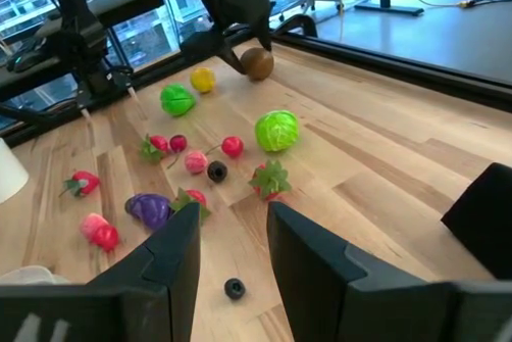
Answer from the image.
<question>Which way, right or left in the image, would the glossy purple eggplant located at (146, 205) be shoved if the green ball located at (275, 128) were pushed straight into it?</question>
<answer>Left.</answer>
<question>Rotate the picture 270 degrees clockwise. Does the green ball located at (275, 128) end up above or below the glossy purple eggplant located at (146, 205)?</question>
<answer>Above.</answer>
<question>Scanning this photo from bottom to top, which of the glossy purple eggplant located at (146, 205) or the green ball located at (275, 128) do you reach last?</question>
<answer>The green ball.</answer>
